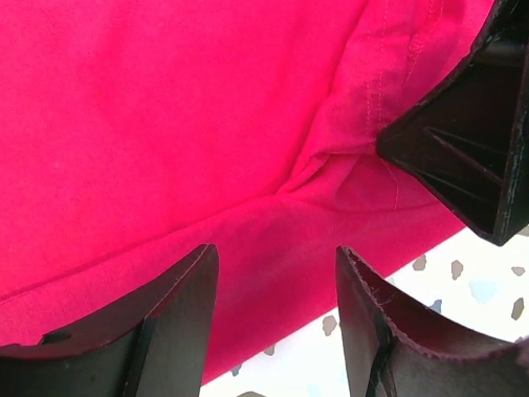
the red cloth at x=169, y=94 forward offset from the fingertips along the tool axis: 7.5 cm
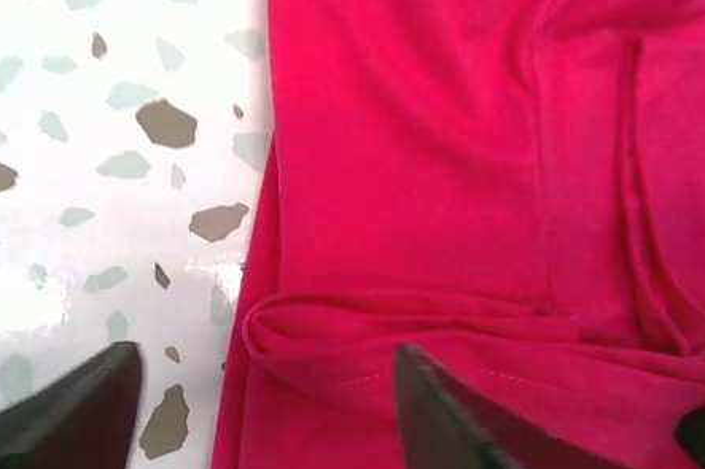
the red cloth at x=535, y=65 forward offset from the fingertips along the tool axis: 12.3 cm
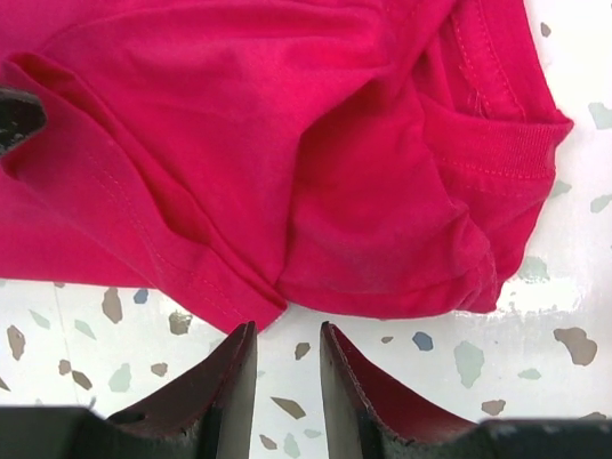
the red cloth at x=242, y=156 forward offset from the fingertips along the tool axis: 6.6 cm
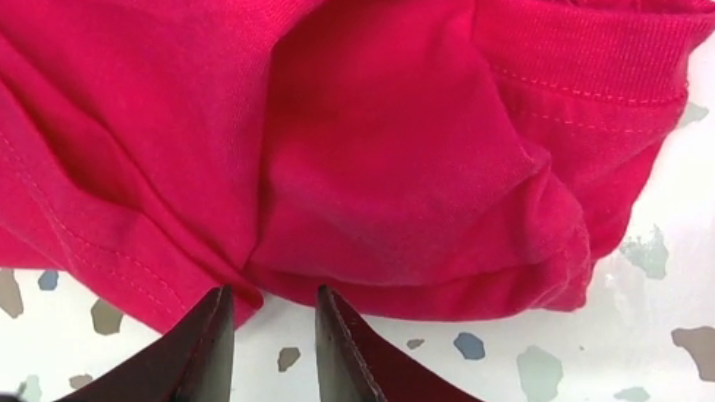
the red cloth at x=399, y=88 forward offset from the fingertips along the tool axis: 3.6 cm
